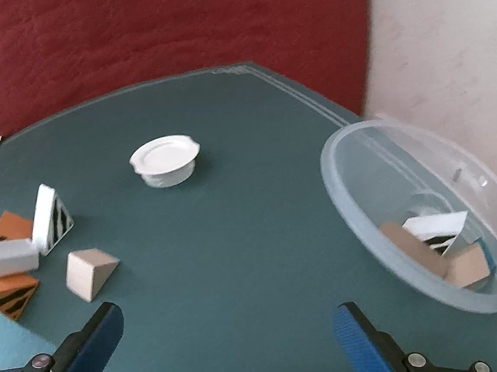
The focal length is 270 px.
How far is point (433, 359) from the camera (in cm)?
10.9
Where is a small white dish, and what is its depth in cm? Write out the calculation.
Position in the image: (165, 161)
Opposite edges: (137, 173), (199, 148)
Size in the image = sqrt((199 - 137)**2 + (173 - 148)**2) = 67 px
Physical size ~ 6.1 cm
Depth = focal length * physical size / size in the image = 270 * 6.1 / 67 = 24.6 cm
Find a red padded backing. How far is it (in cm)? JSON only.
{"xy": [28, 62], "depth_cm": 40.0}
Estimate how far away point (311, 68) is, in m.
0.664
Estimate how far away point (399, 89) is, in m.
0.661
